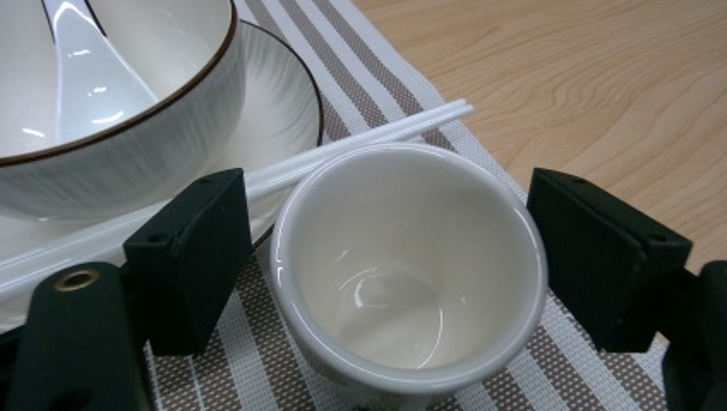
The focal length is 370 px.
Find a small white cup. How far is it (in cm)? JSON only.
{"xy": [410, 295], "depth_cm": 12.4}
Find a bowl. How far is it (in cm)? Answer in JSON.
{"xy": [86, 178], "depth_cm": 10.1}
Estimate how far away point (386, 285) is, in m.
0.126
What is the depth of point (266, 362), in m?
0.135
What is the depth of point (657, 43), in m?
0.259
